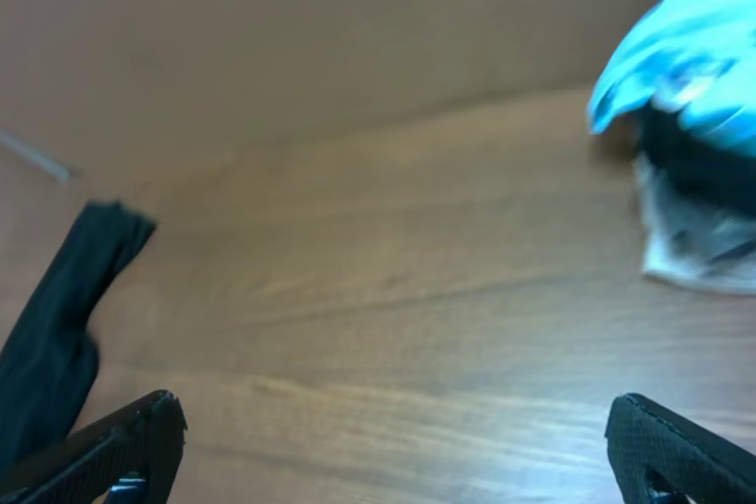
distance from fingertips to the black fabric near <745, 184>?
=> around 322 millimeters
